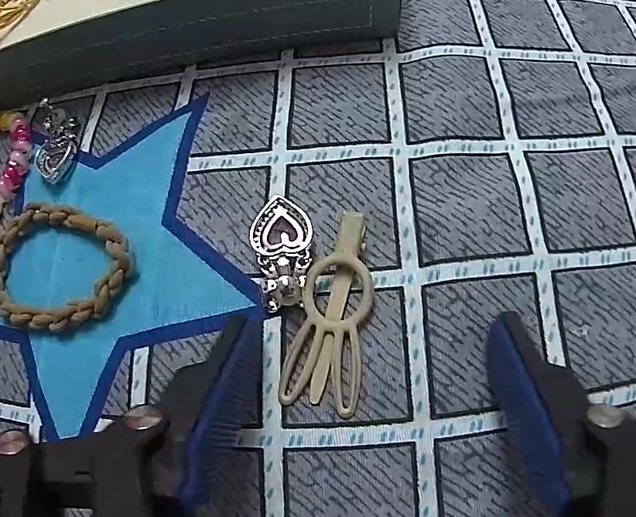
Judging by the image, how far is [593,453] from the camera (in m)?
0.067

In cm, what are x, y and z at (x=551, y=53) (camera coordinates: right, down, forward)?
(9.2, -8.0, 16.0)

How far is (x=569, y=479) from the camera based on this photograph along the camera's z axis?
0.209ft

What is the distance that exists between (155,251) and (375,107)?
0.288 ft

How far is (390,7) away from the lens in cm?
15.6

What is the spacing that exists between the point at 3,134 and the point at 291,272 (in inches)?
6.05

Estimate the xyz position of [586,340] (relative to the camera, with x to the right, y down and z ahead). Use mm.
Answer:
(75, 25, 119)

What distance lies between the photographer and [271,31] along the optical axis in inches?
6.37

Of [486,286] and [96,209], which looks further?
[96,209]

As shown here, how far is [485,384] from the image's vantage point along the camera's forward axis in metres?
0.119

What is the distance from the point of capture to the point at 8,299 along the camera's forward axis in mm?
137

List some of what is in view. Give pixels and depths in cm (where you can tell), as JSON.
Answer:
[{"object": "beige hair clip", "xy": [331, 326], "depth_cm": 12.5}, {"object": "silver heart pendant", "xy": [283, 242], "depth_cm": 13.7}, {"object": "braided bracelet", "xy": [59, 268]}]

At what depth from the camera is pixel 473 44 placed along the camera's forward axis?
0.163 metres

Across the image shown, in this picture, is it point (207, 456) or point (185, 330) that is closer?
point (207, 456)

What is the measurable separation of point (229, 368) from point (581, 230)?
110 millimetres

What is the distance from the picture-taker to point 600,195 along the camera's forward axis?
13.5 cm

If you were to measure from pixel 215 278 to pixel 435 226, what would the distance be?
0.067m

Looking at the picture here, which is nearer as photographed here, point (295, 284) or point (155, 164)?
point (295, 284)
